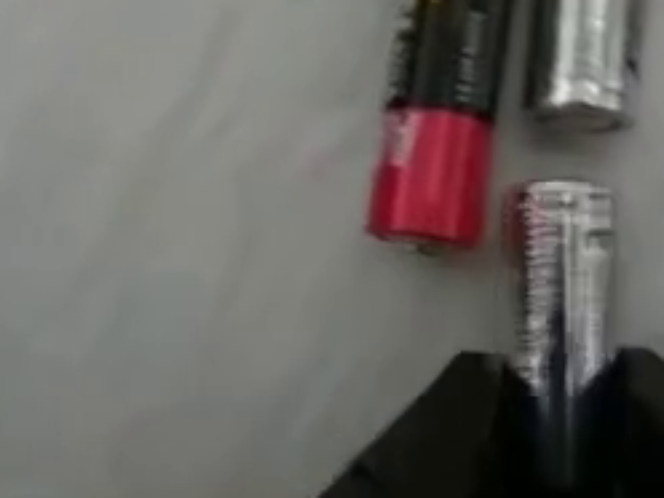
The distance between the lens and point (250, 485) is 103 millimetres.
The silver-and-dark battery at (560, 290) lies at a distance from point (41, 373) of about 62 millimetres.
The depth of the silver-and-dark battery at (560, 290) is 86 millimetres.
The estimated distance from point (250, 485) to point (226, 397) is 11 millimetres.
The depth of point (261, 282) is 104 millimetres.
The camera's distance to point (593, 319) comes out to 86 millimetres.
